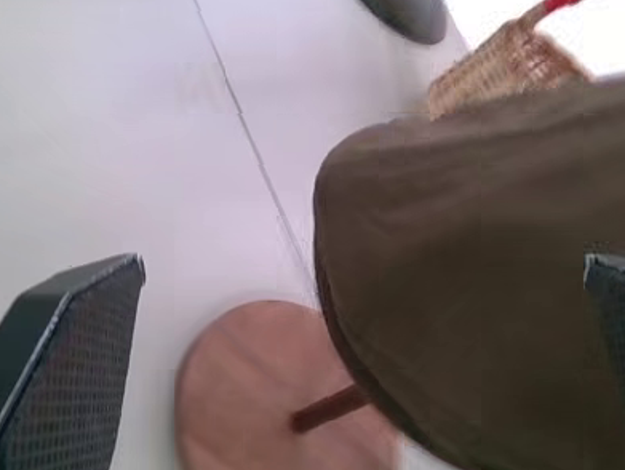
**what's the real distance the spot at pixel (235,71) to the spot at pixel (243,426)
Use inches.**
Roughly 10.8 in in a straight line.

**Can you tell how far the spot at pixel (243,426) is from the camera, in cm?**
Around 32.8 cm.

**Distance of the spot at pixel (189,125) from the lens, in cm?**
Close to 42.4 cm.

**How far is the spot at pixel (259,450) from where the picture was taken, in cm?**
About 32.8 cm.

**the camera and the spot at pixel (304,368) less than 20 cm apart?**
no

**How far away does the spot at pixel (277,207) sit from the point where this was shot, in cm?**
Estimated at 44.1 cm.

